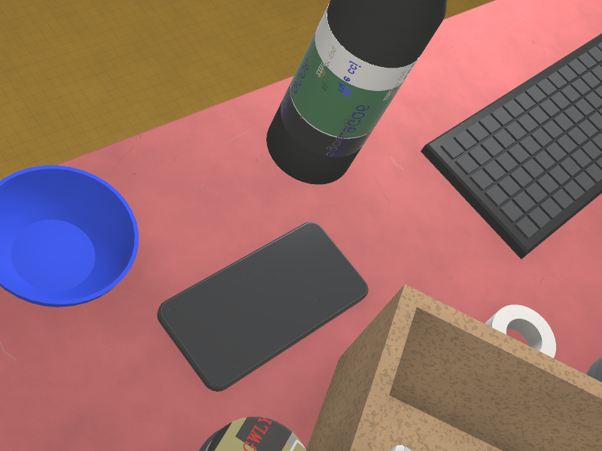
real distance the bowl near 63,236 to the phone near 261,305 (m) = 0.152
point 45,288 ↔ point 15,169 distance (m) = 0.839
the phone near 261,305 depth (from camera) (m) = 0.672
